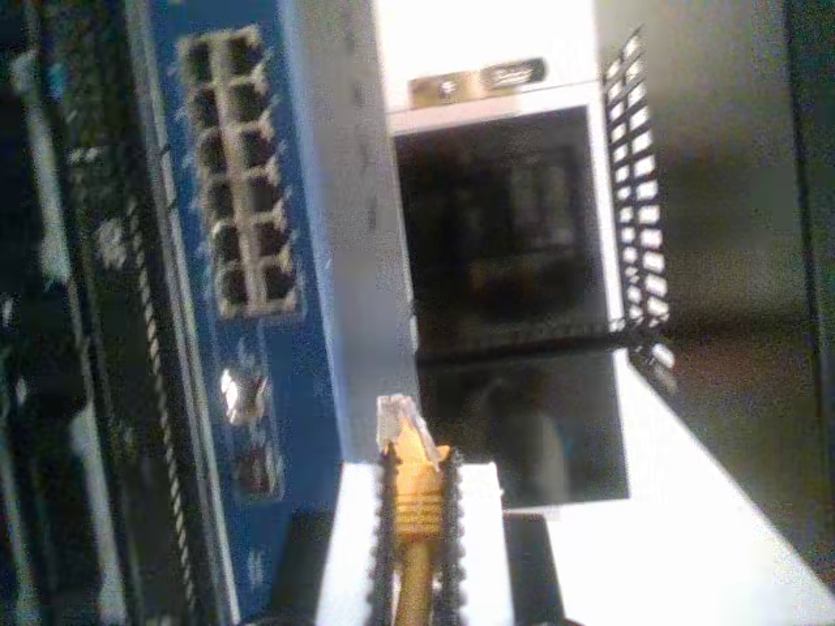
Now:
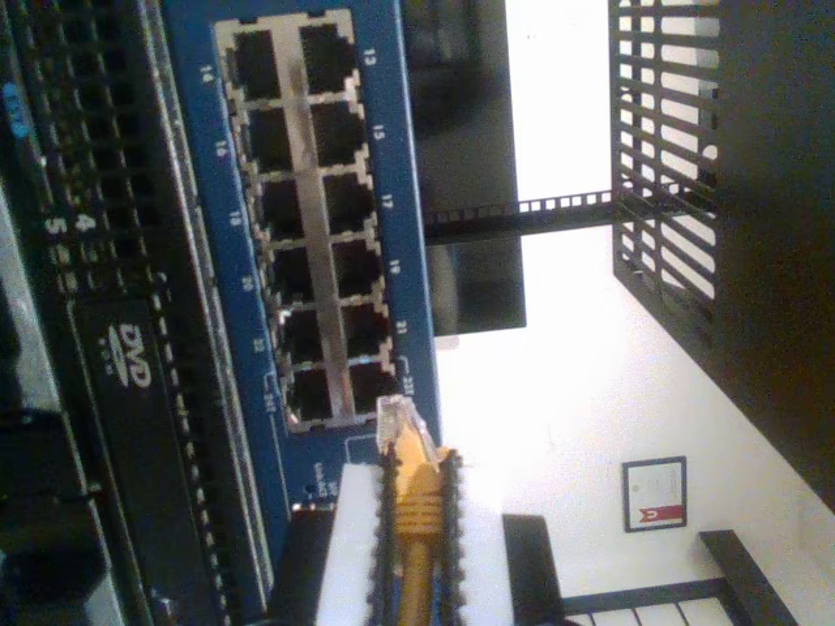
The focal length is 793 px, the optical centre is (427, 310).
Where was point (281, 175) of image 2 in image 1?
[215, 131]
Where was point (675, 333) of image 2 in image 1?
[662, 394]
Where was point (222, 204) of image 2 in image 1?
[178, 151]
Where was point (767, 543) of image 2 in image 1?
out of view
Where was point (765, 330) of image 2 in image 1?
[697, 352]
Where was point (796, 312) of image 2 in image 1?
[707, 323]
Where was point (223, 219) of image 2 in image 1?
[179, 161]
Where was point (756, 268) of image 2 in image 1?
[686, 299]
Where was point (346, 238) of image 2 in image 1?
[257, 173]
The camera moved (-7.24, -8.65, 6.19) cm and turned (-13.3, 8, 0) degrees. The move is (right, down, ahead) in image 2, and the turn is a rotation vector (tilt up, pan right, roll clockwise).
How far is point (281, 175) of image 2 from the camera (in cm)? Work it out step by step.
In image 1: (215, 131)
Lens distortion: small
With the camera's turn undone = (215, 131) rotated by (13.3, -8, 0) degrees = (65, -93)
Parallax in y = -93 - 175 = -268 px
Pixels from centre = -93 - 310 = -403 px
Depth = (focal length * move down - pixels from centre * move ahead) / parallax = (793 * (-8.65) - (-403) * 6.19) / (-268) = (-6859.45 - (-2494.57)) / (-268) = -4364.88 / (-268) = 16.3 cm
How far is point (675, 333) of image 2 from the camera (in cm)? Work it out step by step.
In image 1: (662, 394)
Lens distortion: small
With the camera's turn undone = (662, 394) rotated by (13.3, -8, 0) degrees = (546, 209)
Parallax in x = 546 - 675 = -129 px
Pixels from centre = 546 - 427 = 119 px
Depth = (focal length * move right - pixels from centre * move ahead) / parallax = (793 * (-7.24) - 119 * 6.19) / (-129) = (-5741.32 - 736.61) / (-129) = -6477.93 / (-129) = 50.2 cm
